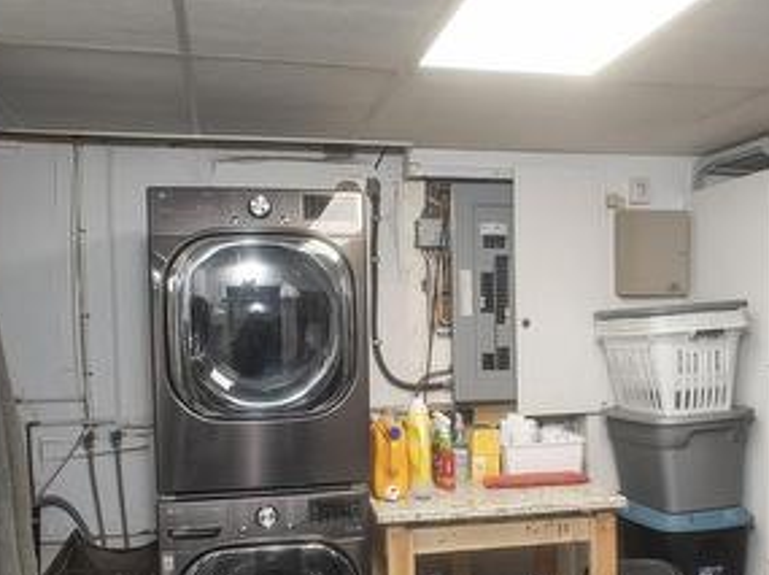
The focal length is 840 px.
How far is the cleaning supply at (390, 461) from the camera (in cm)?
293.4
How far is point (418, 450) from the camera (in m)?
3.067
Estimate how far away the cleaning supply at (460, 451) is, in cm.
325.4
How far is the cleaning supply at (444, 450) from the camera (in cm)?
316.3
